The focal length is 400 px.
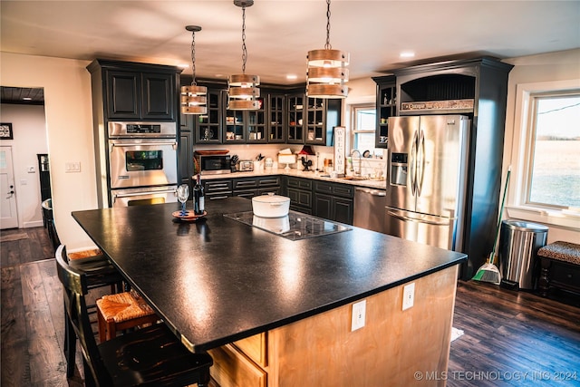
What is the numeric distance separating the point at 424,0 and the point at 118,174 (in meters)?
3.74

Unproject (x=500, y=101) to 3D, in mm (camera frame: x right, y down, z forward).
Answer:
(2346, -1019, 4430)

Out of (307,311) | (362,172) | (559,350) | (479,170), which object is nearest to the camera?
(307,311)

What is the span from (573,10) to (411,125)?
6.33 ft

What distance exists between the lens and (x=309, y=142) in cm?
668

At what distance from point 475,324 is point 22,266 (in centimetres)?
511

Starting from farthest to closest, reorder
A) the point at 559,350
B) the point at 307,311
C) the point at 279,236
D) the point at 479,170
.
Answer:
the point at 479,170
the point at 559,350
the point at 279,236
the point at 307,311

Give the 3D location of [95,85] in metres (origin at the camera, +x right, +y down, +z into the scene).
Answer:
(-2.34, -1.30, 4.79)

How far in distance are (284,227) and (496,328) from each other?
204 centimetres

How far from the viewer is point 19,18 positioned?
315 centimetres

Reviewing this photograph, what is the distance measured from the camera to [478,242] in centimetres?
447

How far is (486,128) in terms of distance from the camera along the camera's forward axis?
4.29m

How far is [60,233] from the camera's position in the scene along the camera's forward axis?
5023mm

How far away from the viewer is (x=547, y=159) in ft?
14.2

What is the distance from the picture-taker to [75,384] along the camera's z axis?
8.26 feet

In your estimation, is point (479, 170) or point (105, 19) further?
point (479, 170)

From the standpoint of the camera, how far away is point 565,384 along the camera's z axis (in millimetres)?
2559

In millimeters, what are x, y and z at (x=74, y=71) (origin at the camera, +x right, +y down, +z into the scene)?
(-2639, -1500, 4879)

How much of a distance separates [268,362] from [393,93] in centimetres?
450

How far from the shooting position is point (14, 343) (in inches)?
119

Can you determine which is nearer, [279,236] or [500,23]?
[279,236]

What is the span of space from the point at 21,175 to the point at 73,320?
6935mm

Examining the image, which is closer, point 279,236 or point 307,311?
point 307,311
